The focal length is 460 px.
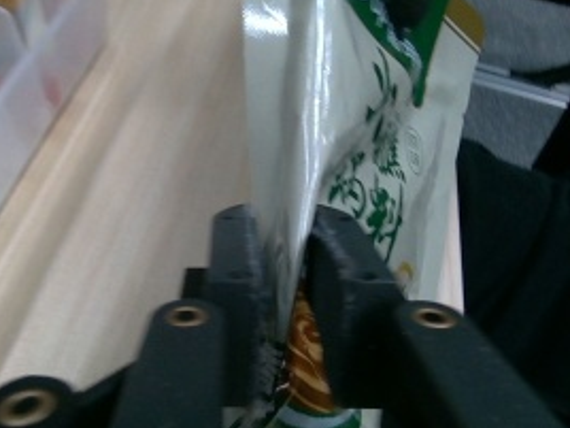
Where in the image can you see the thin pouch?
[343, 120]

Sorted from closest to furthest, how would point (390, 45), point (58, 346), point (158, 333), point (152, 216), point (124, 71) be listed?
point (158, 333) < point (390, 45) < point (58, 346) < point (152, 216) < point (124, 71)

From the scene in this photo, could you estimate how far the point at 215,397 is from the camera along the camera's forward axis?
0.055 metres

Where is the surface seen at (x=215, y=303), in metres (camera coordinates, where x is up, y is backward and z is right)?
(-0.015, -0.077, -0.012)

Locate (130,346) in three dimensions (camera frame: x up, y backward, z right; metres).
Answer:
(-0.048, -0.164, -0.057)

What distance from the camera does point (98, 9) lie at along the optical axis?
0.713 feet

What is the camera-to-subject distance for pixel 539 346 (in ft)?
0.883

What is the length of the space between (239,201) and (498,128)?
120.5 centimetres

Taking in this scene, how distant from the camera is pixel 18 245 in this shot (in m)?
0.175

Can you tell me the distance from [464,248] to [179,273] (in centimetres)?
19.0

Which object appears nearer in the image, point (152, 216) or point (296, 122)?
point (296, 122)

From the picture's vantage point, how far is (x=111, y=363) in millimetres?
159

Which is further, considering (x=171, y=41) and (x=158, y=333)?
(x=171, y=41)

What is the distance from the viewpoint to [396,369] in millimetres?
71

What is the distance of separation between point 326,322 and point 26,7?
171 mm

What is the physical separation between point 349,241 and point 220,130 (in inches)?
5.86

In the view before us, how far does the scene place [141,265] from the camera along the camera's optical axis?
0.181 meters

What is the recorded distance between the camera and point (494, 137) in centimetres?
122.8
